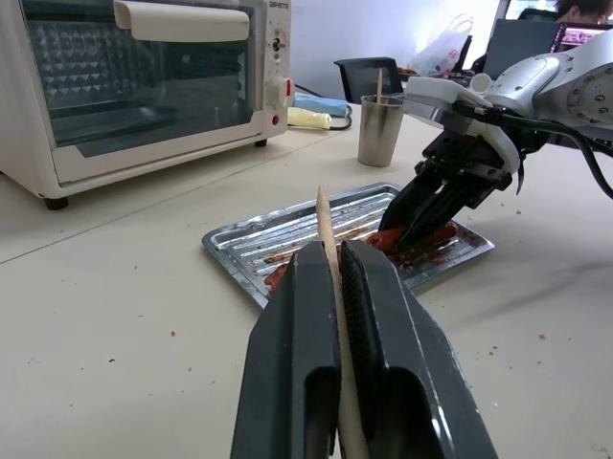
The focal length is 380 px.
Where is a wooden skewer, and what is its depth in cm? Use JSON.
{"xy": [350, 421], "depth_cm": 6.5}
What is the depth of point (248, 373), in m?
0.062
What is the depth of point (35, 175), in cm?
32.6
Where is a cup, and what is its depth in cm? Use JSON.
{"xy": [381, 119], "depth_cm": 49.9}
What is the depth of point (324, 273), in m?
0.078
